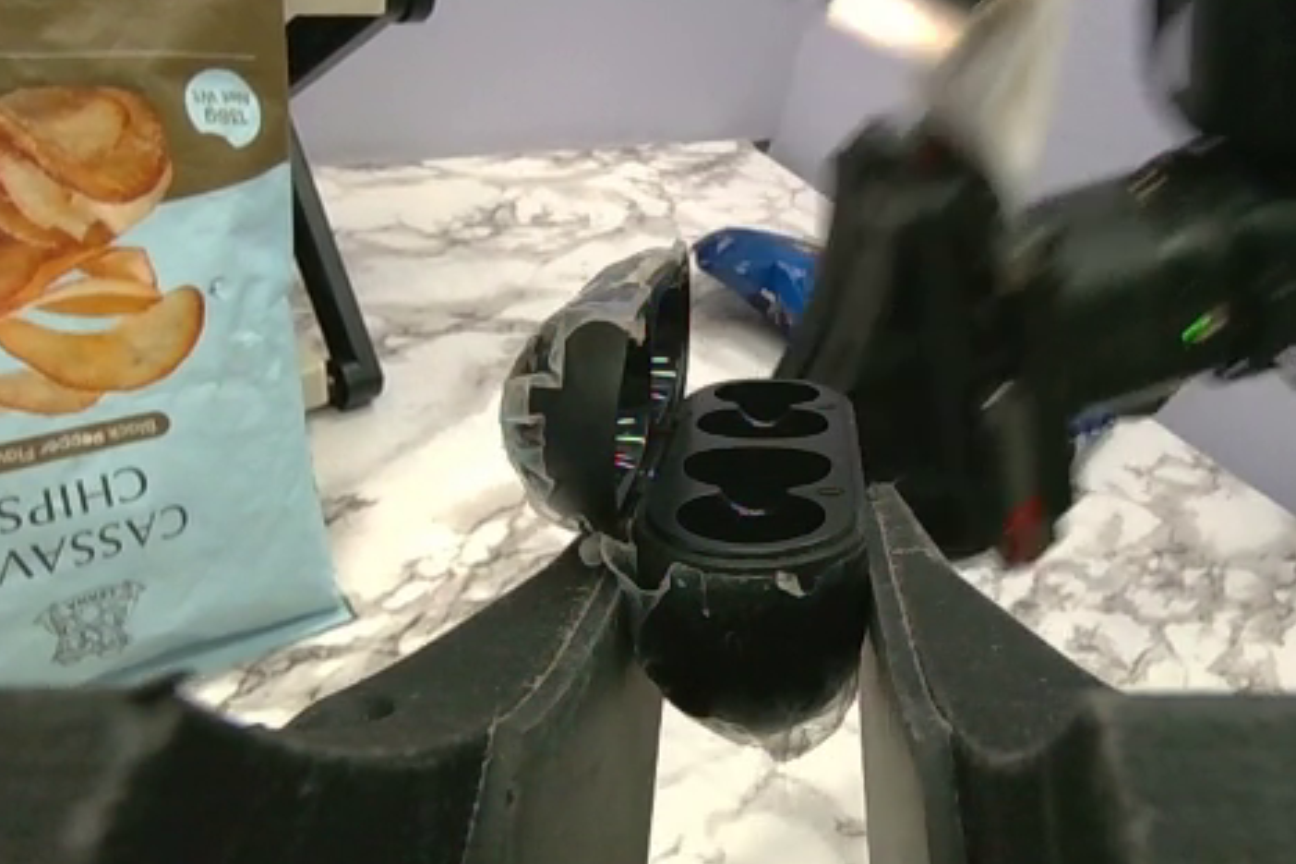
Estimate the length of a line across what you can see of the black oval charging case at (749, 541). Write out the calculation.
True size ≈ 4.9 cm
Edge pixels: (582, 292), (852, 695)
Apparent size = sqrt((852 - 582)^2 + (695 - 292)^2) = 485 px
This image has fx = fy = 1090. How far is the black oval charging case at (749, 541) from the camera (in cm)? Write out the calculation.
Distance from the camera = focal length * true size / apparent size = 1090 * 4.9 / 485 = 11.0 cm
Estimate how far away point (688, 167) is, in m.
0.964
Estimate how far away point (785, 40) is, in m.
1.040
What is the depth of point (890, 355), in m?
0.249
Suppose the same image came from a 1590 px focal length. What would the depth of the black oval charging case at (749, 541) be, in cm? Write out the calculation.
Distance from the camera = focal length * true size / apparent size = 1590 * 4.9 / 485 = 16.1 cm
